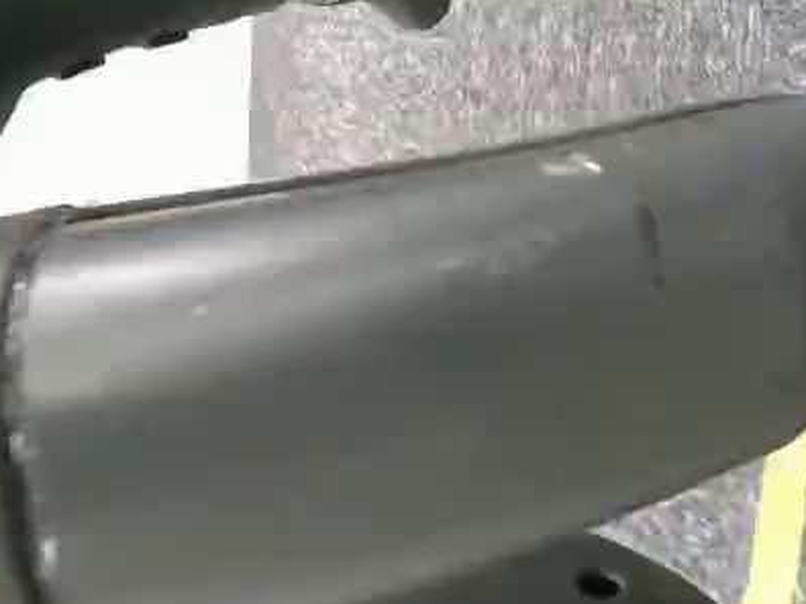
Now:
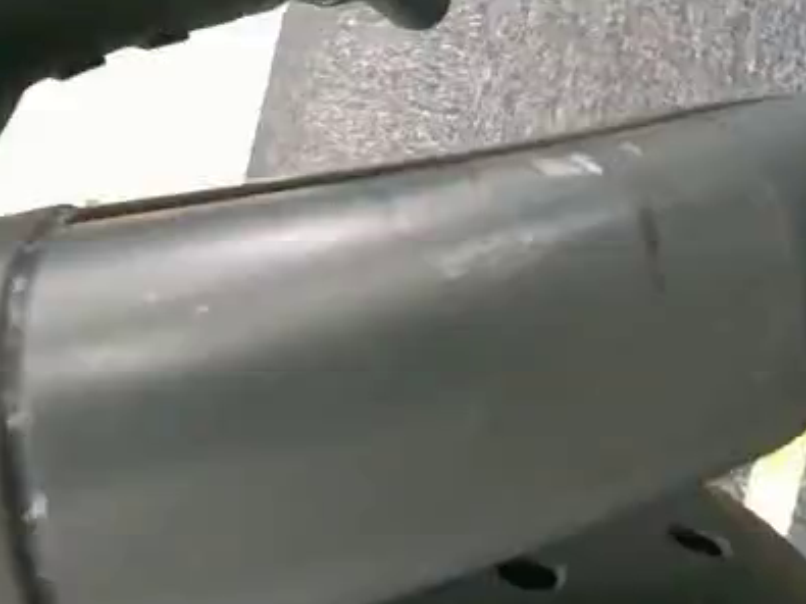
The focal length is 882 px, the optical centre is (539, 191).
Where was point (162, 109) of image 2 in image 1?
[153, 69]
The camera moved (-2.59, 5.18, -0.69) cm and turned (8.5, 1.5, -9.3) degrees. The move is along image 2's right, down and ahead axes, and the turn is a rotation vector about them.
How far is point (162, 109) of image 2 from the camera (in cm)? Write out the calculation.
Match in image 1: (153, 69)
Lens distortion: small
With the camera's turn undone = (153, 69) rotated by (-8.5, -1.5, 9.3) degrees = (145, 137)
Disparity in y = 137 − 109 = 28 px
Pixels from centre = 137 − 191 = -54 px
Depth = (focal length × move down − pixels from centre × move ahead) ÷ disparity = (882 × 5.18 − (-54) × (-0.69)) ÷ 28 = (4568.76 − 37.26) ÷ 28 = 4531.5 ÷ 28 = 161.8 cm
